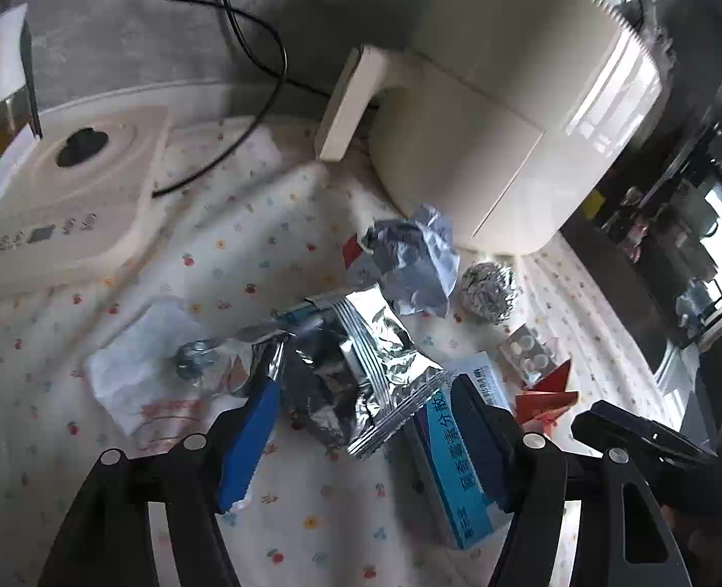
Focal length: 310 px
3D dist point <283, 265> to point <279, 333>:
9 cm
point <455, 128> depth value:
20 cm
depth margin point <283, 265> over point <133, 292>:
6 cm
